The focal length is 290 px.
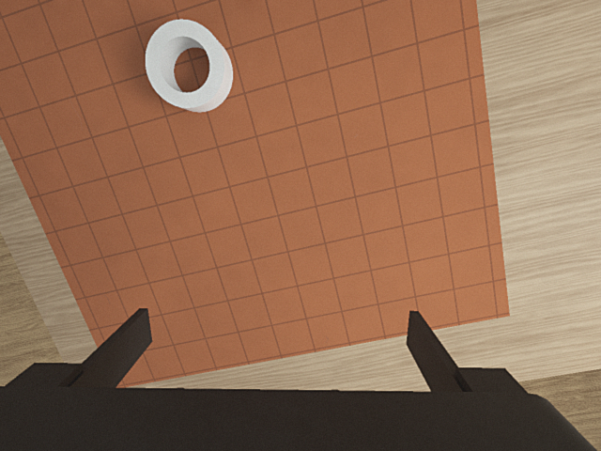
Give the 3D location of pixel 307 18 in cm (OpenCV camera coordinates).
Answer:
(0.5, -13.4, 19.0)

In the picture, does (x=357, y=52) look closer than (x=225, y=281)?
Yes

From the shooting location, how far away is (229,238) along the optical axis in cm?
22.8

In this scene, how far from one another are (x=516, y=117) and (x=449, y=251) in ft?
0.330

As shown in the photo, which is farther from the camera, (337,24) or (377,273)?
(377,273)

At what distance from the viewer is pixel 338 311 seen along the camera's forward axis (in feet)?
0.780

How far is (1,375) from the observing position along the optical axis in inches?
42.87

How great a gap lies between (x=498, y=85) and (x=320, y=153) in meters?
0.124

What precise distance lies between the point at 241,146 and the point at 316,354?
0.588 feet

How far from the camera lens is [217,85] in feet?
0.606

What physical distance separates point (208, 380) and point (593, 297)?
31.7 cm

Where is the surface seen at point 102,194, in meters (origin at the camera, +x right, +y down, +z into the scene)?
(-0.151, -0.024, 0.225)

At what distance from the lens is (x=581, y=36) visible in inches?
7.29

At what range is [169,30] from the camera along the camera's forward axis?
0.179m

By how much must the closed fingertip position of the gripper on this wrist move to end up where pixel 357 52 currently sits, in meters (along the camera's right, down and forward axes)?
(0.046, -0.154, 0.075)

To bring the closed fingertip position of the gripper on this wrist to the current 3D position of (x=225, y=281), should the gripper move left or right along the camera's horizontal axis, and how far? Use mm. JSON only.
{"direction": "left", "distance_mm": 51}

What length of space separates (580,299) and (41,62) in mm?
430

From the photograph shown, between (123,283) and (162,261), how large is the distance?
4.0 centimetres

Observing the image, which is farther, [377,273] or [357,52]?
[377,273]

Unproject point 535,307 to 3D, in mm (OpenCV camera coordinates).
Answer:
(183, 64, 229)

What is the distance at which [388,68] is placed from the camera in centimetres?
19.5

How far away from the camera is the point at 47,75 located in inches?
8.15

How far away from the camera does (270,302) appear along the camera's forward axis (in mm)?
239

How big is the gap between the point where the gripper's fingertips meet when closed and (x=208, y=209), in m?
0.132
